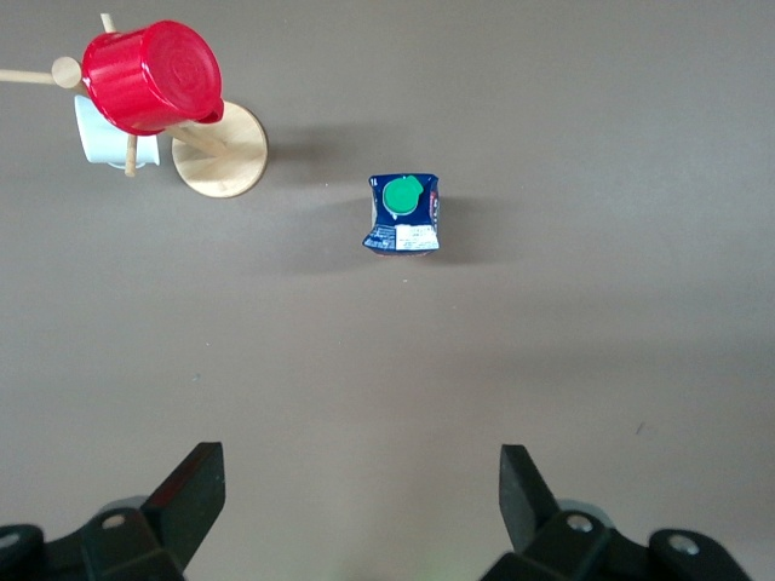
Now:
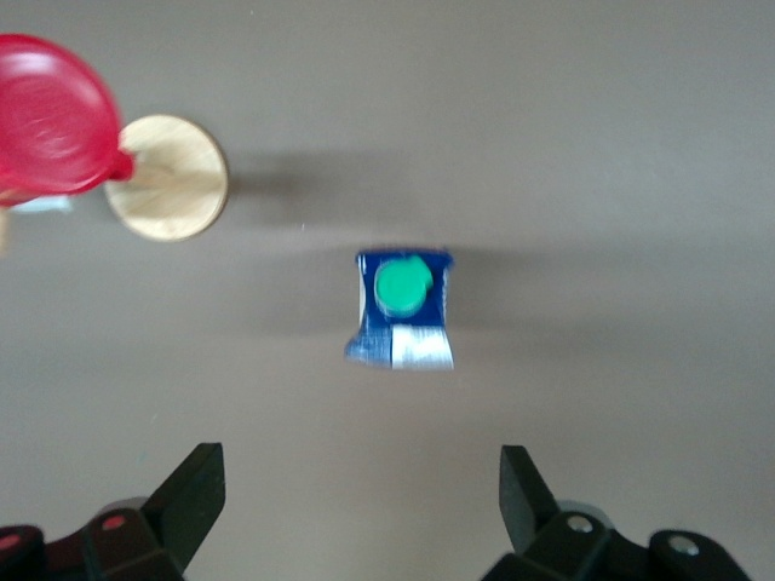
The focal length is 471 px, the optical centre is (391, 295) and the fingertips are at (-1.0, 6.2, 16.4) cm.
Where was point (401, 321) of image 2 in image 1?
[402, 220]
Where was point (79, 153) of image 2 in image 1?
[200, 95]
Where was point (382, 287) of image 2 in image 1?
[387, 197]
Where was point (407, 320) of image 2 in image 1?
[406, 218]
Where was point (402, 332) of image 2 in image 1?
[403, 229]
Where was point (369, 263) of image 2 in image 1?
[379, 182]
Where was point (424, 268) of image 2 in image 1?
[417, 183]
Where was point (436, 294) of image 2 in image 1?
[426, 198]
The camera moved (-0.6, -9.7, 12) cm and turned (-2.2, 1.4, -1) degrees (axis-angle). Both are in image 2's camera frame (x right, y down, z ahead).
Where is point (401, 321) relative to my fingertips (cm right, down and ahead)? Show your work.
Match in image 1: (402, 220)
Lens distortion: small
Without the rotation = (402, 220) rotated by (2.2, -1.4, 1) degrees = (392, 201)
Parallax in y = 201 - 321 = -120 px
Pixels from centre = 201 - 295 = -94 px
Depth = (focal length * move down - pixels from centre * move ahead) / parallax = (471 * (-9.7) - (-94) * 12) / (-120) = (-4568.7 - (-1128)) / (-120) = -3440.7 / (-120) = 28.7 cm
Right of the camera = (x - centre x) * depth / focal length = (401 - 391) * 28.7 / 471 = 0.6 cm
Down from the camera = (y - centre y) * depth / focal length = (321 - 295) * 28.7 / 471 = 1.6 cm
Offset = (right, down, depth) - fingertips = (0.6, 1.6, 28.7) - (-1.0, 6.2, 16.4) = (1.6, -4.6, 12.3) cm
Between the fingers? no
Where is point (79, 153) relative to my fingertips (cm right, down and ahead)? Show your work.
Match in image 1: (200, 95)
Lens distortion: small
Without the rotation = (200, 95) rotated by (2.2, -1.4, 1) degrees = (187, 68)
Parallax in x = 187 - 79 = 108 px
Pixels from centre = 187 - 391 = -204 px
Depth = (focal length * move right - pixels from centre * move ahead) / parallax = (471 * (-0.6) - (-204) * 12) / 108 = (-282.6 - (-2448)) / 108 = 2165.4 / 108 = 20.1 cm
Right of the camera ~ -13.5 cm
Down from the camera ~ -6.2 cm
Offset = (right, down, depth) - fingertips = (-13.5, -6.2, 20.1) - (-1.0, 6.2, 16.4) = (-12.5, -12.4, 3.7) cm
Between the fingers? no
